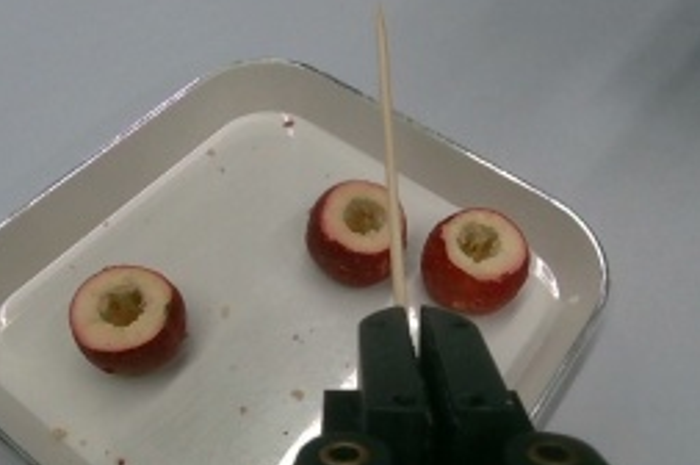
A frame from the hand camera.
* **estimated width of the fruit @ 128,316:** 0.029 metres.
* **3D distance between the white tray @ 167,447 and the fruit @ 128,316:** 0.038 metres.
